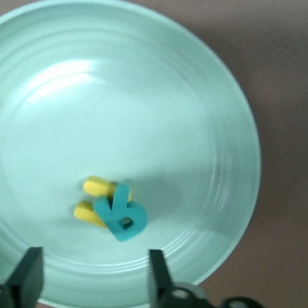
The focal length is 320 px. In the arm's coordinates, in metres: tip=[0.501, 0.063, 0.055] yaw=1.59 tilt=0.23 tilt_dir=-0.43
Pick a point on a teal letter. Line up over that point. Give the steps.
Teal letter: at (121, 214)
Where the gripper would land: (105, 228)
Offset right in the picture ≈ 0.010 m
Offset up in the picture ≈ 0.010 m
Picture right, in the arm's axes = (cos(yaw), sin(yaw)) = (cos(1.59), sin(1.59)) = (-0.019, 1.000)
Picture up, in the arm's axes = (-sin(yaw), cos(yaw)) = (-1.000, -0.019)
Move = offset right × picture right + offset up × picture up = 0.010 × (-0.019, 1.000) + 0.010 × (-1.000, -0.019) = (-0.010, 0.010) m
New position = tip + move = (0.501, 0.063) + (-0.010, 0.010) = (0.491, 0.073) m
Distance to move = √((-0.010)² + 0.010²) = 0.014 m
Lined up already (within 0.02 m)? 0.014 < 0.02, so yes
